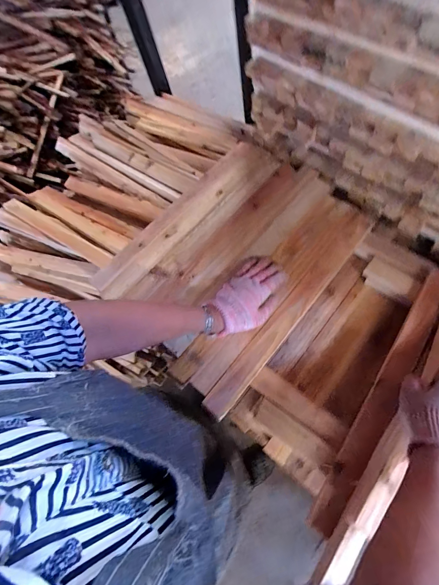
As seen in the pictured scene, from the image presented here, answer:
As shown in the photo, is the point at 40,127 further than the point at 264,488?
Yes

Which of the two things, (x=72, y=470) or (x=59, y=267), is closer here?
(x=72, y=470)

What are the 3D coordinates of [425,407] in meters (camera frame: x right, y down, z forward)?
(0.280, 0.157, 0.363)

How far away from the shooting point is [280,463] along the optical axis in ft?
1.590

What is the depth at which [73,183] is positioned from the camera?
40.77 inches

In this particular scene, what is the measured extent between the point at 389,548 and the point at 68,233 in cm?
102.6

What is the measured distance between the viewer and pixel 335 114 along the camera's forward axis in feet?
1.726

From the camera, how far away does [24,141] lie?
145.1cm

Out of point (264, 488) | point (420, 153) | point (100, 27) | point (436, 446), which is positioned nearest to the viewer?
point (436, 446)

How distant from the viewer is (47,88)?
63.89 inches

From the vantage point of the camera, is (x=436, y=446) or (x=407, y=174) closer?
(x=436, y=446)

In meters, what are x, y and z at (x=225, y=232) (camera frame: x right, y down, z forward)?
(0.015, -0.129, 0.623)

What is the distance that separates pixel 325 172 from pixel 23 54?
83.82 inches

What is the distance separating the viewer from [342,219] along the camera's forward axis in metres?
0.599

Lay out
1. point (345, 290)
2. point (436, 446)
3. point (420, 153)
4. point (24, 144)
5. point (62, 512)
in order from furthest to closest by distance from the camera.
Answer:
1. point (24, 144)
2. point (345, 290)
3. point (420, 153)
4. point (436, 446)
5. point (62, 512)

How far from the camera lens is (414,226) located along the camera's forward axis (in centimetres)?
58.7

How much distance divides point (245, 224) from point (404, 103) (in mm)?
339

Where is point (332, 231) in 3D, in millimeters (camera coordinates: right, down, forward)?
(241, -128, 590)

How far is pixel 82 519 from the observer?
0.166 meters

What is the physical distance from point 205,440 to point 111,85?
2.410 metres

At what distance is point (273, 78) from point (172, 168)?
438 mm

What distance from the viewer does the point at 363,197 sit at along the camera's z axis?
623 millimetres

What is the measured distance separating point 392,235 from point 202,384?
1.785 ft
